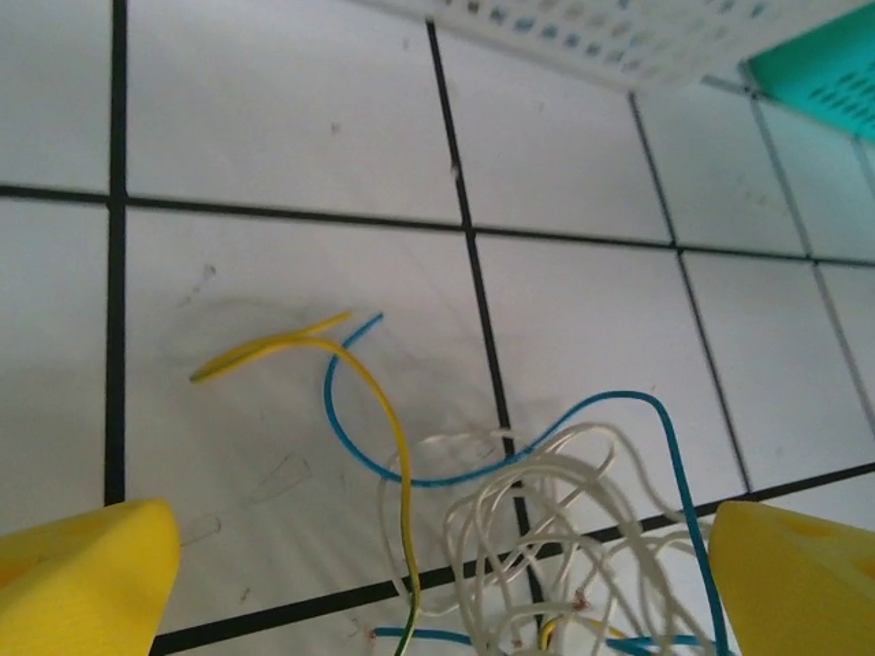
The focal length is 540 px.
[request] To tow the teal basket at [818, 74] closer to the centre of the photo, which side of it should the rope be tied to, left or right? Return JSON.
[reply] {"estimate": "left"}
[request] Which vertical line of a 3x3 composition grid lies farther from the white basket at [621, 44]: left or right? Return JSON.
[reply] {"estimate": "left"}
